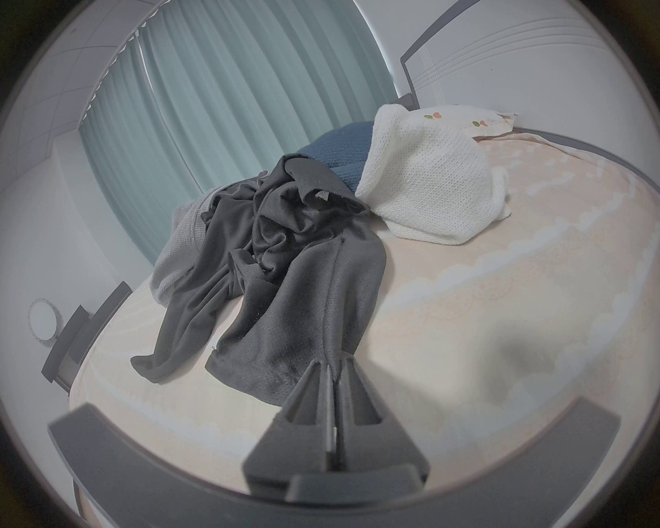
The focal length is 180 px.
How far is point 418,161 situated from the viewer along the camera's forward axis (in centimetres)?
10.7

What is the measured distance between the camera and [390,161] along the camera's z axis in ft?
0.368

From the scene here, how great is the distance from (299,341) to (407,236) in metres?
0.117

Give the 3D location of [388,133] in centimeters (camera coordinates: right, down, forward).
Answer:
(4.0, -8.7, 9.9)

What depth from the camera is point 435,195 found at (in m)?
0.112

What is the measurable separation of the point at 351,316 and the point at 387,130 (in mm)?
122

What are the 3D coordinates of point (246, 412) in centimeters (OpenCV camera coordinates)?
(-4.8, 8.5, 7.8)

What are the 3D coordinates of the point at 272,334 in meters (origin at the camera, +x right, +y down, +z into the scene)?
(-0.032, 0.039, 0.092)

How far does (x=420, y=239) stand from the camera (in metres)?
0.134

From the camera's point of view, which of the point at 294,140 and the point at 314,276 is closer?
the point at 314,276

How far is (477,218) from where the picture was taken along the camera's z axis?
10.5 centimetres

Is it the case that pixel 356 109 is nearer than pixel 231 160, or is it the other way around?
pixel 356 109

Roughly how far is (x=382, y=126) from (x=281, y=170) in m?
0.107

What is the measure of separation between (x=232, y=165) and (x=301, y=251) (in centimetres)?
148.6

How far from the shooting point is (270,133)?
1.062m

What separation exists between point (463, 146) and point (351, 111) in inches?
53.12

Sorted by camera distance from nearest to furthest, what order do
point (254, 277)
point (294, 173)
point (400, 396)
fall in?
point (400, 396) → point (254, 277) → point (294, 173)

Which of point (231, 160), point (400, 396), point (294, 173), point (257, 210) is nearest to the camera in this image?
point (400, 396)

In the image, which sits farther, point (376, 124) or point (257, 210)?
point (257, 210)

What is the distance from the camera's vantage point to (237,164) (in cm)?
118.7

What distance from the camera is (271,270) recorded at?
13.5 cm

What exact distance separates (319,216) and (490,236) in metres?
0.139

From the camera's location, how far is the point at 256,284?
4.58 inches
